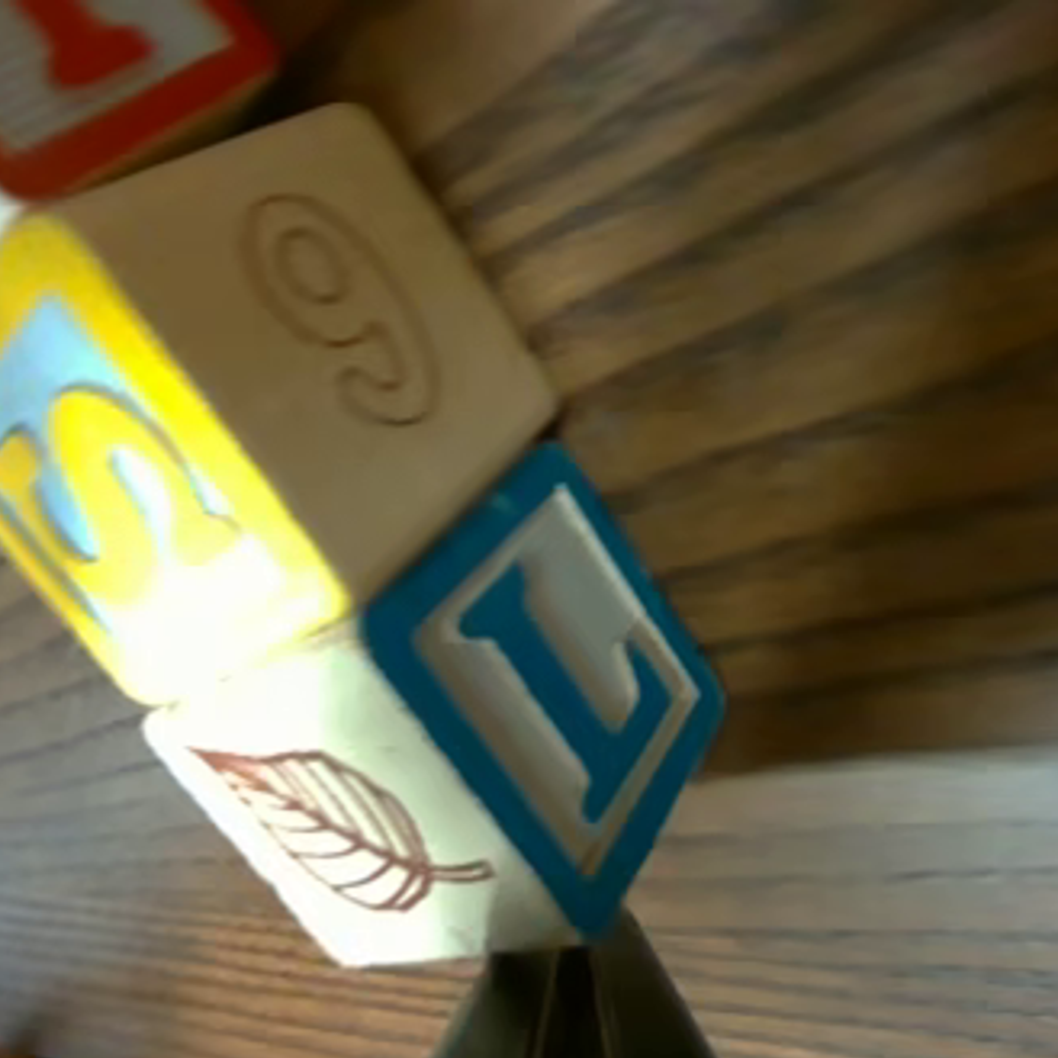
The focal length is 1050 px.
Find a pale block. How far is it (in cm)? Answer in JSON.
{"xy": [229, 390], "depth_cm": 6.3}
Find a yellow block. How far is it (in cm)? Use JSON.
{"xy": [94, 461], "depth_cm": 6.8}
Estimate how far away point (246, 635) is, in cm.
7.1
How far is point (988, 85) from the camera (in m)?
0.062
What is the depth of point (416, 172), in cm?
8.2
